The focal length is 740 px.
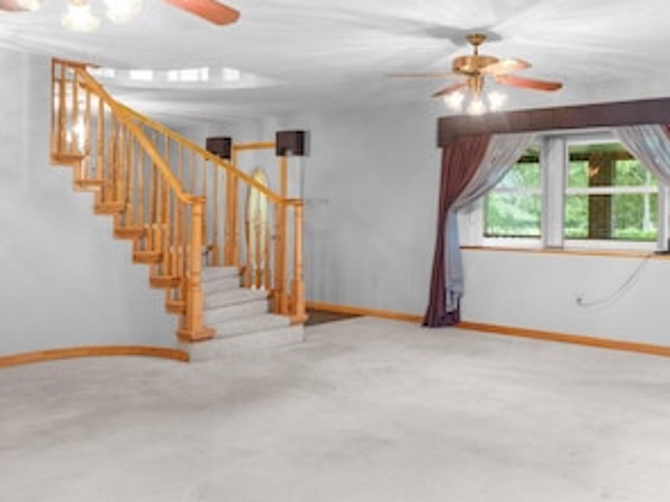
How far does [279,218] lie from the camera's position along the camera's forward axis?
6.95m

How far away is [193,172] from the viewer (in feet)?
29.8

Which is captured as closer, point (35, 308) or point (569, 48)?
point (569, 48)

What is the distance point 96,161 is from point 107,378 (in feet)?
6.10

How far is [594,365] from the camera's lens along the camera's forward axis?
560 centimetres

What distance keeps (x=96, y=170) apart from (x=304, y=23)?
103 inches

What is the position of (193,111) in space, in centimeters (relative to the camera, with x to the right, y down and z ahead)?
(-161, -164, 881)

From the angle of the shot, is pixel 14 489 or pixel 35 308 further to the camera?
pixel 35 308

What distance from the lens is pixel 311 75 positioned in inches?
244

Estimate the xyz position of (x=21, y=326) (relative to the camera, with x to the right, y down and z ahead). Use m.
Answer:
(-2.28, 0.54, 5.89)

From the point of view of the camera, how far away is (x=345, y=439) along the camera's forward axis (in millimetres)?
3960

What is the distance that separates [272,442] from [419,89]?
3864 mm

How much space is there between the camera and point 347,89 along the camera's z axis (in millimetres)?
6864

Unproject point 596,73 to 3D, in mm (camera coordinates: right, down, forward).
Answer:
(2112, -1432, 5705)

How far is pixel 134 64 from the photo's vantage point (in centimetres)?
600

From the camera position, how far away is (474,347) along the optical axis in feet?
20.9

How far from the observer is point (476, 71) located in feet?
14.5

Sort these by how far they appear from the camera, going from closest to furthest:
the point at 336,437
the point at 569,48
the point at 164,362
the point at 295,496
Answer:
the point at 295,496
the point at 336,437
the point at 569,48
the point at 164,362

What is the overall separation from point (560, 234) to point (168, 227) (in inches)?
137

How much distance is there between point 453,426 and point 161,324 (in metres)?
2.88

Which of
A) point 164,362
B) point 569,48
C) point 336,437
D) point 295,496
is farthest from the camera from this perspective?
point 164,362

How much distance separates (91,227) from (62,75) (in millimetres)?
1210

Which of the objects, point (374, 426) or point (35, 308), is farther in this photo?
point (35, 308)
